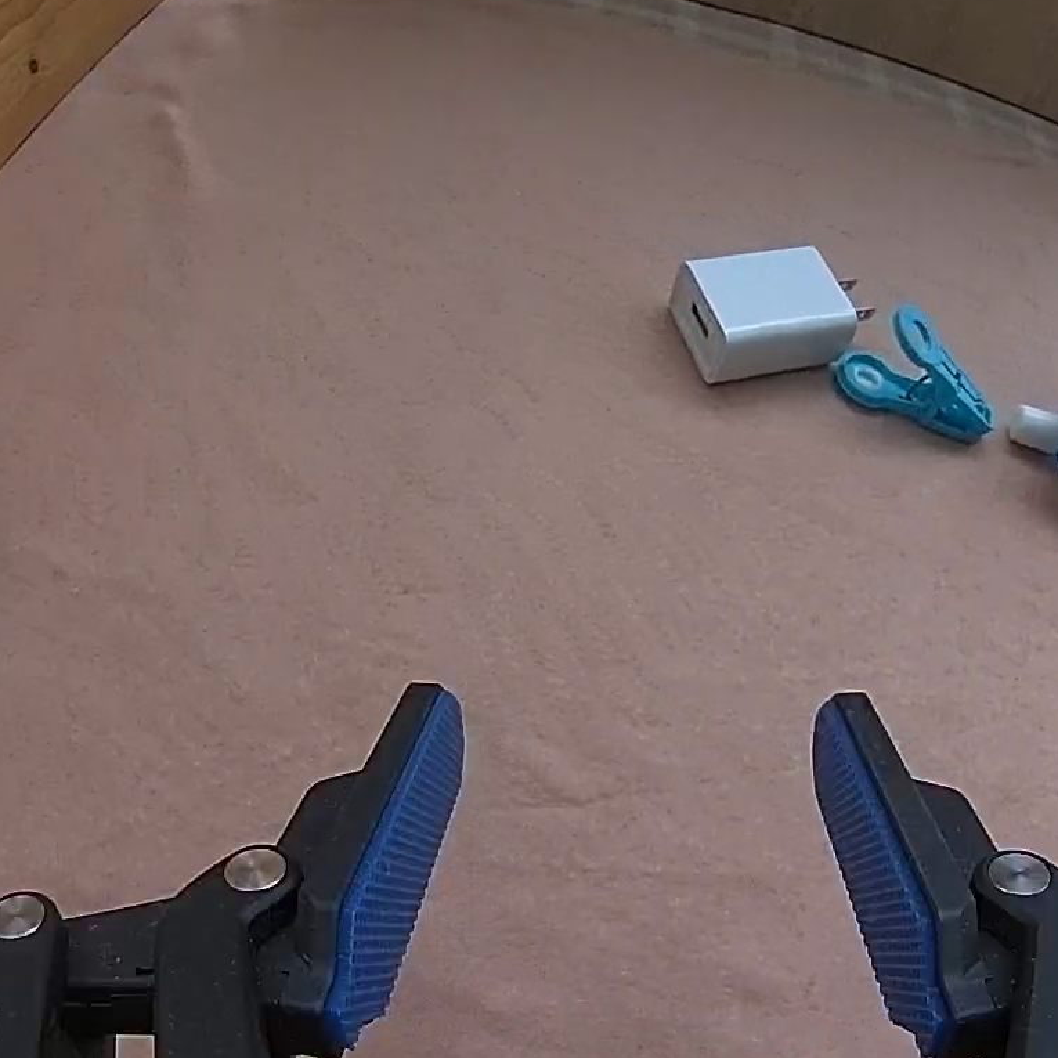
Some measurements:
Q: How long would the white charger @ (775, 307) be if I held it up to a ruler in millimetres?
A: That's around 54 millimetres.
